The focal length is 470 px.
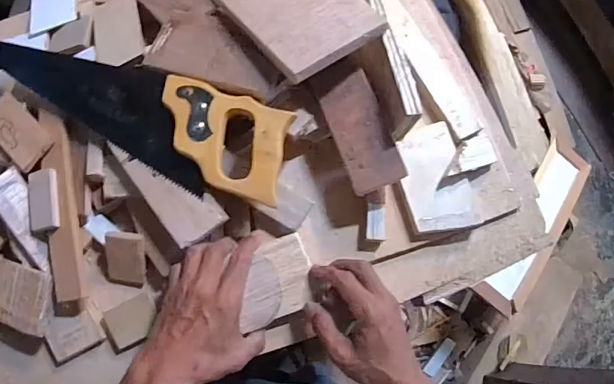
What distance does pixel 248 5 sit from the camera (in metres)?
0.465

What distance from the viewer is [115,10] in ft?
1.689

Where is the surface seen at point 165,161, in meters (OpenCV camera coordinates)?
(-0.139, -0.029, 0.446)

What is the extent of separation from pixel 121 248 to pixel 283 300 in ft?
0.562

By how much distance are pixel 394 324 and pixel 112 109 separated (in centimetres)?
35.6

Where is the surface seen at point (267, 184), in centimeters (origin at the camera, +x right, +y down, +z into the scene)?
(-3.7, -0.7, 43.4)

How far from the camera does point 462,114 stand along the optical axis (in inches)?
21.44

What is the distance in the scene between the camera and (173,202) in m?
0.443

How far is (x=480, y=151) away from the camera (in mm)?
528

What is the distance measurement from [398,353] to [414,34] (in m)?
0.391

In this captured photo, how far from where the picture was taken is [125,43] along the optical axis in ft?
1.574

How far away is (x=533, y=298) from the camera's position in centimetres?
136.3

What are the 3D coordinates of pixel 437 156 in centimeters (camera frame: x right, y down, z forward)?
(15.4, -4.0, 53.3)

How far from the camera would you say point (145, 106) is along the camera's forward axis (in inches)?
17.74

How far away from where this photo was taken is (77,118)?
1.515 ft
